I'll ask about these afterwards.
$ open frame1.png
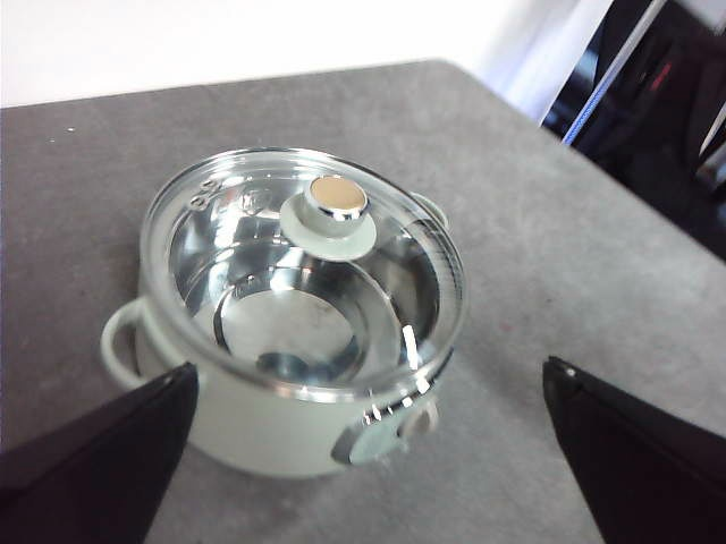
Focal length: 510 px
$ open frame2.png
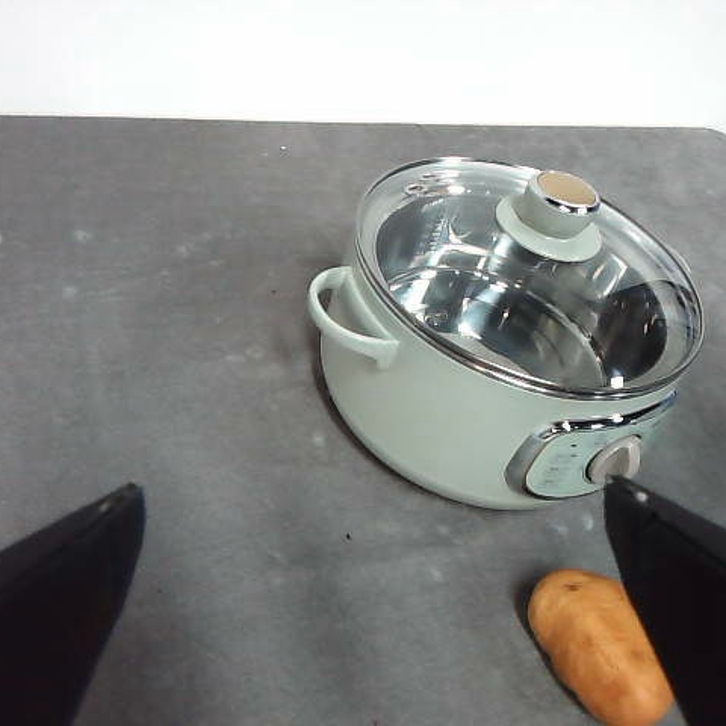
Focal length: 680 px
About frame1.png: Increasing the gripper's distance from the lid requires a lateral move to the right.
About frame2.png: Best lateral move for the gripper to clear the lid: left.
